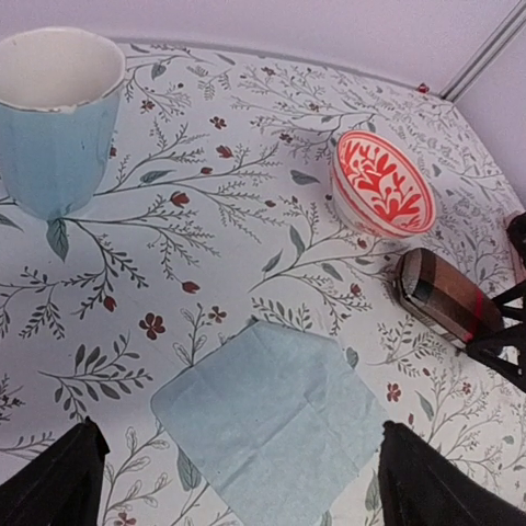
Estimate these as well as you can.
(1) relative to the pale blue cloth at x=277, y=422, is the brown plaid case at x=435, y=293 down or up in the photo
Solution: Up
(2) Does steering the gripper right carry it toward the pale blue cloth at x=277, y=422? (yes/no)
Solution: Yes
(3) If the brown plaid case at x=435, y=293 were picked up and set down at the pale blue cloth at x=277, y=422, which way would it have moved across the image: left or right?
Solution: Left
